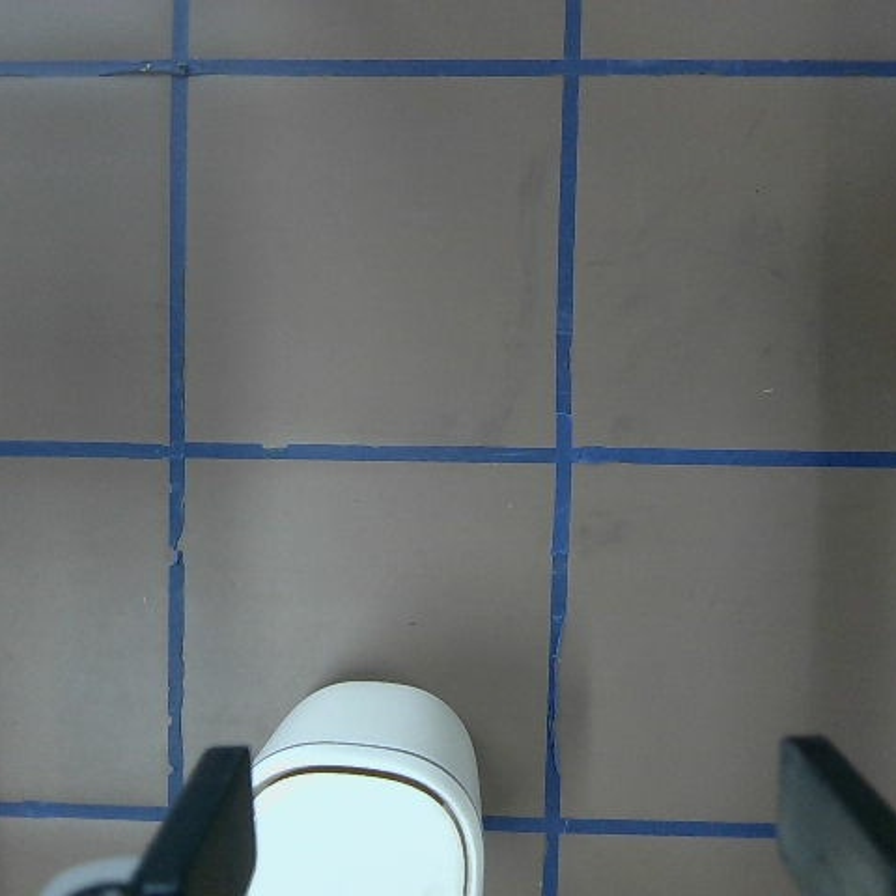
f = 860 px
### How should I move — left/right, up/down — so the gripper aims at the lid, in centimetres?
Left 6.6 cm and down 15.1 cm

### If the hand keeps moving straight where it points, how far until the fingertips are level with the lid, in centimetres?
About 24.6 cm

